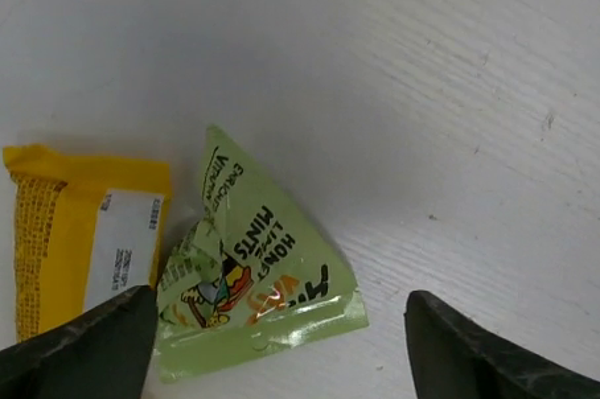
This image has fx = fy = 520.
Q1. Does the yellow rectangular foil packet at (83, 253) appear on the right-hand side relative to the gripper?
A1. no

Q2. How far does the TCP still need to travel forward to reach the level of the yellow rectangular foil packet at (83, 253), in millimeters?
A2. about 34 millimeters

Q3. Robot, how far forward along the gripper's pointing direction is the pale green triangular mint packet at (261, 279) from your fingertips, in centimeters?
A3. about 2.5 centimeters

